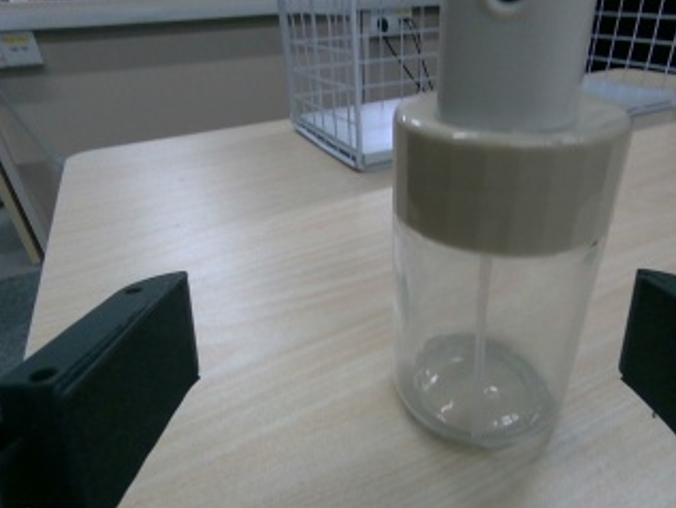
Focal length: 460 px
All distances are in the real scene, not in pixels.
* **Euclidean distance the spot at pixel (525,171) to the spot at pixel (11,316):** 1553 millimetres
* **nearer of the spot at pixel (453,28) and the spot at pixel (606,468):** The spot at pixel (453,28)
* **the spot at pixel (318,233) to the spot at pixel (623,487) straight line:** 197 millimetres
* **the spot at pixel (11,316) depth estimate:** 1325 millimetres
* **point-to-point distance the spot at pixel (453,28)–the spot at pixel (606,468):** 134 millimetres
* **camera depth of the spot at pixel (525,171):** 96 millimetres
